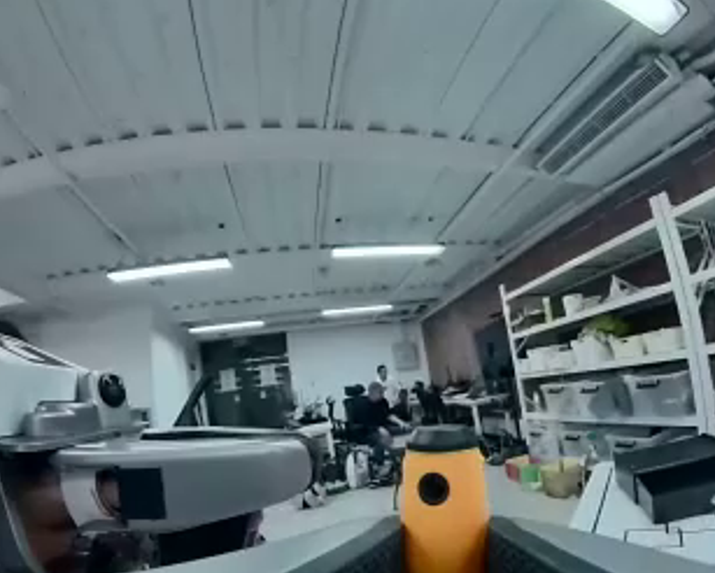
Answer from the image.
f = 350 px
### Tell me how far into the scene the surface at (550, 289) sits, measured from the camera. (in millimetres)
3173

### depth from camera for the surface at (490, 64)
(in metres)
1.919

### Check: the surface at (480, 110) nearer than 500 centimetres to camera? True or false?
True

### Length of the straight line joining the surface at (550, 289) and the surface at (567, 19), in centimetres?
241.1

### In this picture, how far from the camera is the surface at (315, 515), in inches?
114.7

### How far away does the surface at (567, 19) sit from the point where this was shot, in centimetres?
153.6

